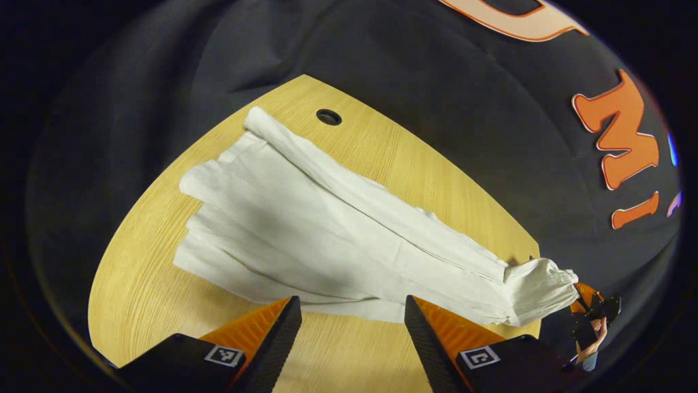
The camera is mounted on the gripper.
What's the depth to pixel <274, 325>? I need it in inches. 3.6 in.
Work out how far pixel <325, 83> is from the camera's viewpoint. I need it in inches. 19.6 in or so.
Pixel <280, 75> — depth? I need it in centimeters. Looks like 42.6 cm.
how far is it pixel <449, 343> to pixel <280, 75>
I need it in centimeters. It's about 57.8 cm.
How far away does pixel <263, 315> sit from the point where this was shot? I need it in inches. Around 4.0 in.
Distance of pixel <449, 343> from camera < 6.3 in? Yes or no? Yes
